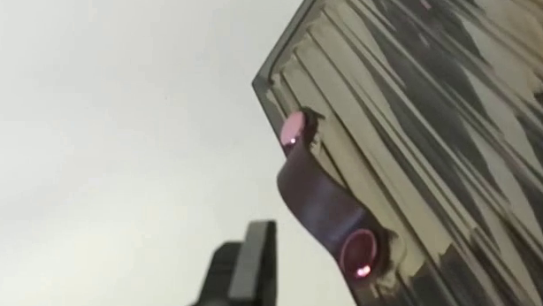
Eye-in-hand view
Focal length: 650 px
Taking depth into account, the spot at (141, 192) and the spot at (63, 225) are 9.1 cm apart.
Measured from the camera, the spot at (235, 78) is 67.5 cm away.
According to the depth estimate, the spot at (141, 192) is 72.5 cm from the camera.
